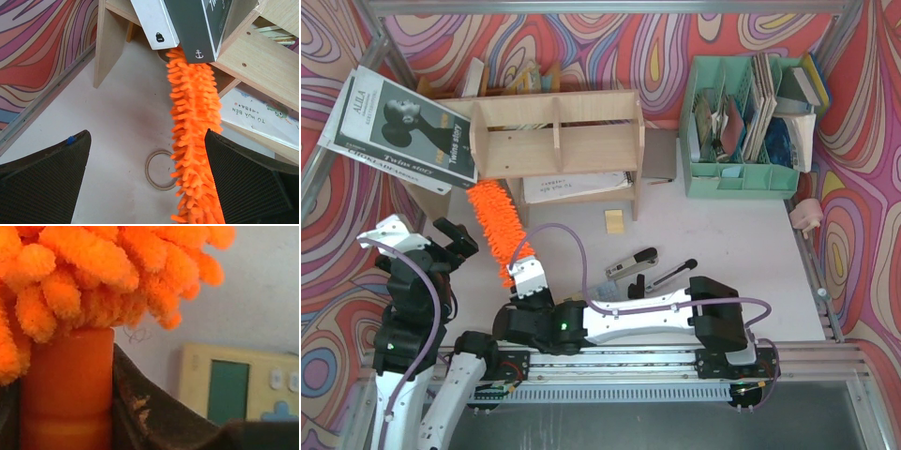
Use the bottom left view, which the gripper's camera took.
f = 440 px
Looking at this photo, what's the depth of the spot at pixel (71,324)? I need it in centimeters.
Around 9.6 centimeters.
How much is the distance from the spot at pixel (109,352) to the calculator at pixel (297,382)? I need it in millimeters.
Around 190 millimeters.
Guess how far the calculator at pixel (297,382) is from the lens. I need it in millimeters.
Around 272 millimeters.
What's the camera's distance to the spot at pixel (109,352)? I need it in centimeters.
Around 10.8 centimeters.
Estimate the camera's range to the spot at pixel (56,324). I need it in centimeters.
Around 9.2 centimeters.
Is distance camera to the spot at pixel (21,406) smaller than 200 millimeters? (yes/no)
Yes.
